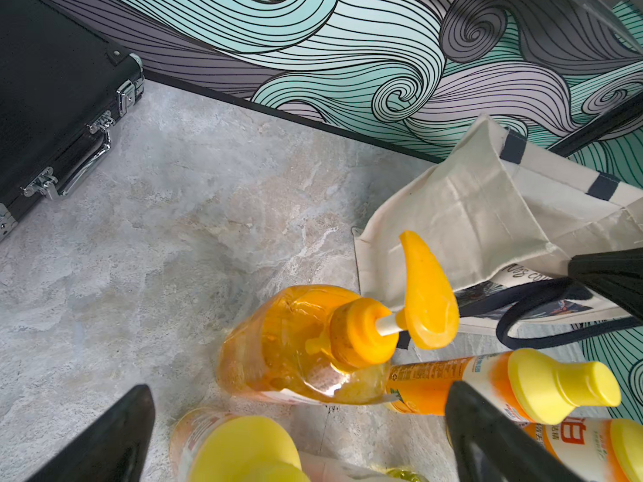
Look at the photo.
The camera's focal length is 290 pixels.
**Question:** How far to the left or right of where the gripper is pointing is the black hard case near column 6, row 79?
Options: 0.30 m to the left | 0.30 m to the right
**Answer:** 0.30 m to the left

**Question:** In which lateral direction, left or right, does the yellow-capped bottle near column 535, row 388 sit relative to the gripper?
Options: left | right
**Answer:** right

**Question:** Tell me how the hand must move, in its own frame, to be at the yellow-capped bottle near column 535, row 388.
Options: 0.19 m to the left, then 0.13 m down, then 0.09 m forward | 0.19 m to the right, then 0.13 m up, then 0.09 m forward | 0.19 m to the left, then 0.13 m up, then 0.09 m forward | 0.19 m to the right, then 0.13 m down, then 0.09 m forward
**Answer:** 0.19 m to the right, then 0.13 m down, then 0.09 m forward

